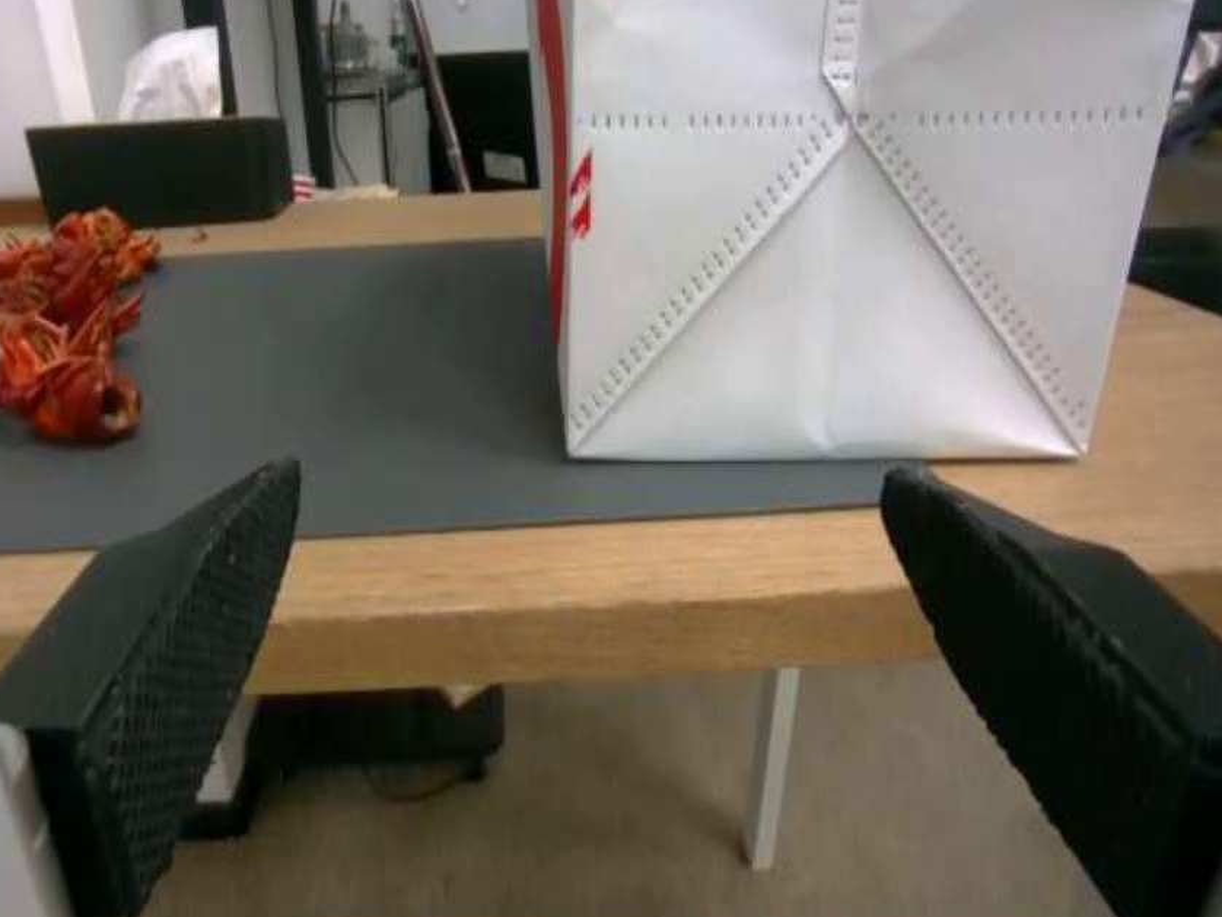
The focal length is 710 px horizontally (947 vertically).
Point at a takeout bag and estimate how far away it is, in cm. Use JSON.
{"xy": [846, 201], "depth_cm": 25.1}
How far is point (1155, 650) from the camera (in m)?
0.076
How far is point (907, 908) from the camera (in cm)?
111.9
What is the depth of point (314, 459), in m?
0.298
